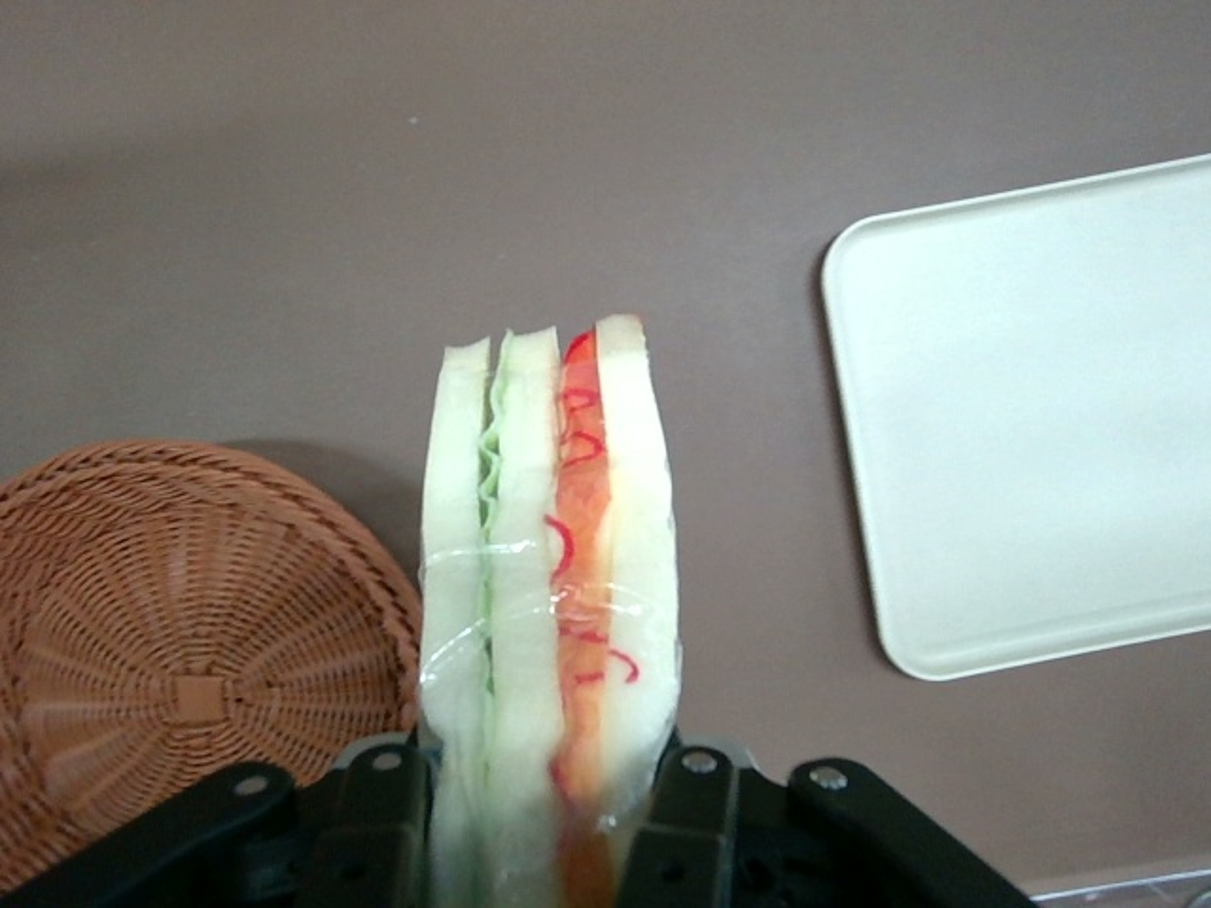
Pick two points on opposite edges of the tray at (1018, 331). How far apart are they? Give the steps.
True size ≈ 26.7 cm
Edge pixels: (1011, 194), (1087, 651)
Size in pixels = sqrt((1087 - 1011)^2 + (651 - 194)^2) = 463 px
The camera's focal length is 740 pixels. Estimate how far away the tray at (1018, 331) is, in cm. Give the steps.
Distance from the camera = focal length * true size / size in pixels = 740 * 26.7 / 463 = 42.7 cm
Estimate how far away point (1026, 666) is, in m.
0.43
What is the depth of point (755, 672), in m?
0.43
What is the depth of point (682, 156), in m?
0.41
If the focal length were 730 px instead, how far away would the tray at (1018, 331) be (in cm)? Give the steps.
Distance from the camera = focal length * true size / size in pixels = 730 * 26.7 / 463 = 42.1 cm
